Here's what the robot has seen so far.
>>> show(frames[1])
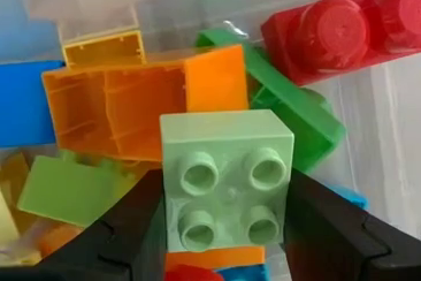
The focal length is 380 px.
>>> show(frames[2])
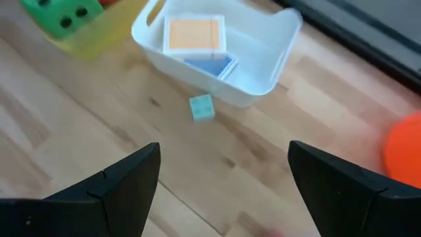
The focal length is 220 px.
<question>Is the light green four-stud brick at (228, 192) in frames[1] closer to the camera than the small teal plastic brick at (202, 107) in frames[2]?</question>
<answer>Yes</answer>
